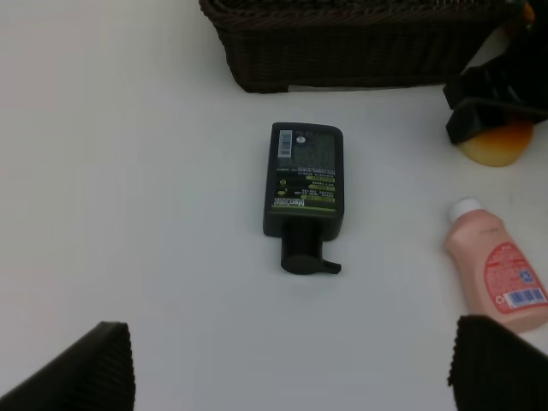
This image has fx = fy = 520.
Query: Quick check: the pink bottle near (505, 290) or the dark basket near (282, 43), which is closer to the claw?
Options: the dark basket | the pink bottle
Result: the pink bottle
